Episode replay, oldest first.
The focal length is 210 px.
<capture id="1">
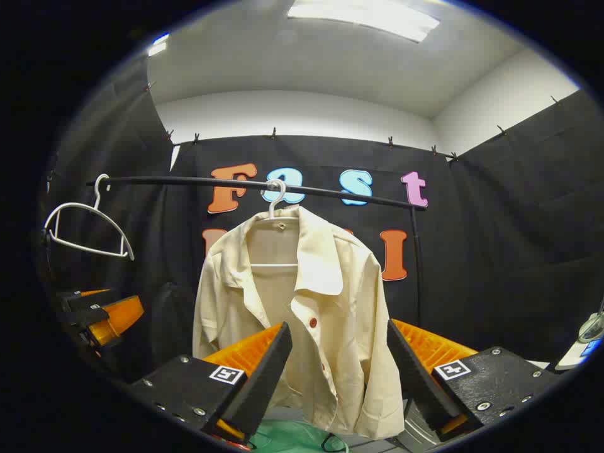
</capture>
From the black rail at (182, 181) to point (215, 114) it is 194.4 cm.
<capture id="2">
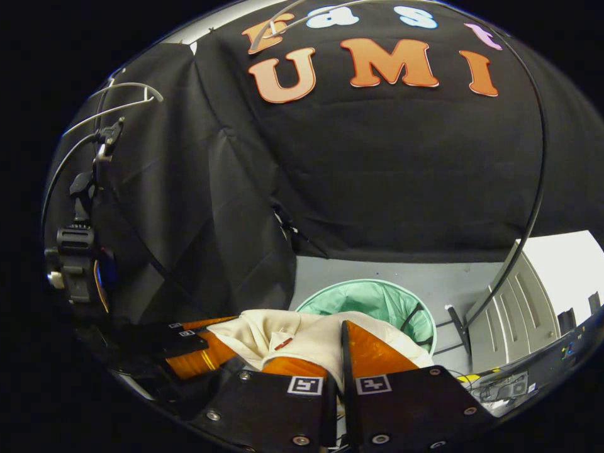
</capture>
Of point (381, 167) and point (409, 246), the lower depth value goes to point (381, 167).
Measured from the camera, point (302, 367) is 8.1 cm away.
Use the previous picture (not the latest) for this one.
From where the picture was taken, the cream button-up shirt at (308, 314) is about 24.2 cm away.
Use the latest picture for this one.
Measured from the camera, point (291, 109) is 75.3 cm away.
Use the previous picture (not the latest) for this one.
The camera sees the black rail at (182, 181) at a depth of 39.0 cm.
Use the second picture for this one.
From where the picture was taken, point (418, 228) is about 87.1 cm away.
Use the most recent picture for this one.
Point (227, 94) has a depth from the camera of 69.9 cm.
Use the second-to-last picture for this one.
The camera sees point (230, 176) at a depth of 113.2 cm.
